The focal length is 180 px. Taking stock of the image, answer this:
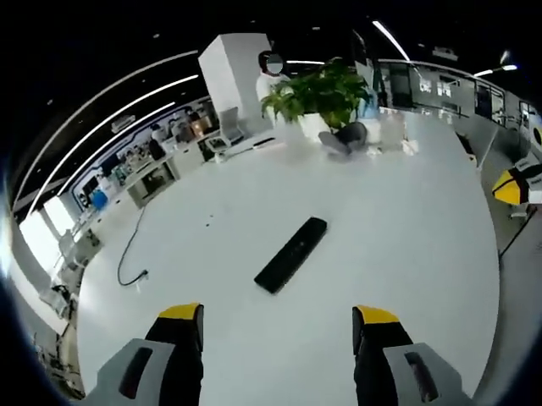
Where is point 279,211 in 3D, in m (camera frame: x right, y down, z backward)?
(-0.003, -0.015, -0.377)

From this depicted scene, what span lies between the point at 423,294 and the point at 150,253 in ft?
1.95

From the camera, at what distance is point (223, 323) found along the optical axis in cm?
21.3

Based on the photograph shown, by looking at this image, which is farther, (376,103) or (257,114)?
(257,114)

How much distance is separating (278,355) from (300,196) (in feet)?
1.03

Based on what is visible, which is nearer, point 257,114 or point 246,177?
point 246,177

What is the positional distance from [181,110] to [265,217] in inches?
253.79

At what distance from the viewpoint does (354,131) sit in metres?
0.51

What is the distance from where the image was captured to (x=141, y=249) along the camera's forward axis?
421mm

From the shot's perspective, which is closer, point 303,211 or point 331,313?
point 331,313

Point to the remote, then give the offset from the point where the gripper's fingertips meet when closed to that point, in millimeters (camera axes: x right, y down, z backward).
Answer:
[291,254], offset (20, 4, -146)

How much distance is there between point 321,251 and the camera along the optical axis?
0.27 metres

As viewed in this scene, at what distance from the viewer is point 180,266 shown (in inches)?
12.76

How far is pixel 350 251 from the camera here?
25.3 cm

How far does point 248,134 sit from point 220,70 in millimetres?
1382

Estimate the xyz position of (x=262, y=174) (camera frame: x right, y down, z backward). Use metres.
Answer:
(-0.054, -0.135, -0.539)

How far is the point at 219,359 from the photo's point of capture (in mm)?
171

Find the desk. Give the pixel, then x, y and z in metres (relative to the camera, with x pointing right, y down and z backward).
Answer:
[406, 254], at (0.188, 0.053, -0.215)

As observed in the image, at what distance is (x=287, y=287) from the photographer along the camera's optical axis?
23.8 cm
